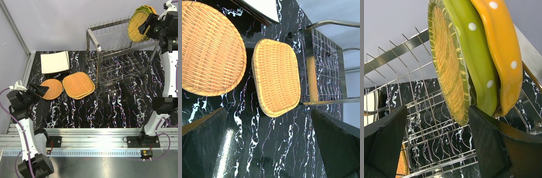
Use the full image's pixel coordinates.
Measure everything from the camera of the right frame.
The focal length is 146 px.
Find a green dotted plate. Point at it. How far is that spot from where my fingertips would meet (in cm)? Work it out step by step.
Where the fingertips would meet: pixel (437, 109), depth ≈ 14.9 cm
Green dotted plate: pixel (475, 47), depth ≈ 11.3 cm
Forward = object depth - fingertip depth = 11.3 - 14.9 = -3.6 cm
Right of the fingertips ≈ 3.0 cm
Down from the fingertips ≈ -5.2 cm
Distance = √(forward² + right² + down²) = √((-3.6)² + 3.0² + (-5.2)²) = 7.0 cm
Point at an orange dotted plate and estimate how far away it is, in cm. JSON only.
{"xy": [501, 40], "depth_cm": 10.9}
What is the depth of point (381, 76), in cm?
70.7
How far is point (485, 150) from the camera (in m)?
0.097
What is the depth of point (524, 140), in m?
0.059
